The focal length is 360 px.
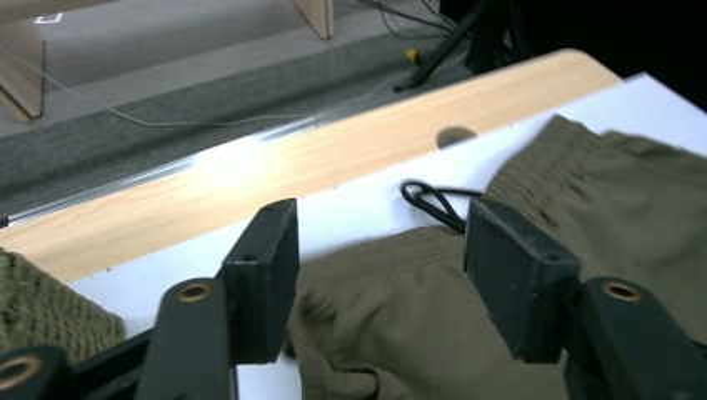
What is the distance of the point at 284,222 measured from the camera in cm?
8.8

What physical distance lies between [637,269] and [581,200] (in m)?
0.065

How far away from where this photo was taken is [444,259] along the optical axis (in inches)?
10.96

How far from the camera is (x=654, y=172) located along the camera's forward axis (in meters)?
0.330

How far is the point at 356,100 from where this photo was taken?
140.3 centimetres

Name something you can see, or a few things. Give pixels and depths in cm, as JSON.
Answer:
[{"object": "drawstring", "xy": [434, 200], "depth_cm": 32.5}, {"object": "cloth", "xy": [401, 317], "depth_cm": 24.4}]

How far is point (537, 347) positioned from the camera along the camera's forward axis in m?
0.073

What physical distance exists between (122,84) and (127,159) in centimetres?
42.4

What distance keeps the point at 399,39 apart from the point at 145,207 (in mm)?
1544

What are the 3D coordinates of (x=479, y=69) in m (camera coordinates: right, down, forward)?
(0.516, -0.536, 1.471)

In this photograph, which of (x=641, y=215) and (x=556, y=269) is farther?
(x=641, y=215)

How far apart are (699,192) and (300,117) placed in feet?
3.931

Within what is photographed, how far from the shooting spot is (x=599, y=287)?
6.4 cm

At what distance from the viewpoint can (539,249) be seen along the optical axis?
0.238 feet

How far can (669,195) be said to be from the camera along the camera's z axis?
1.046ft

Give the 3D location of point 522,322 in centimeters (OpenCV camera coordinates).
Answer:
(3.5, 2.5, 7.3)

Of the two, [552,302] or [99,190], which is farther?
[99,190]

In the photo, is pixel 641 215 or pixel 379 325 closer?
pixel 379 325
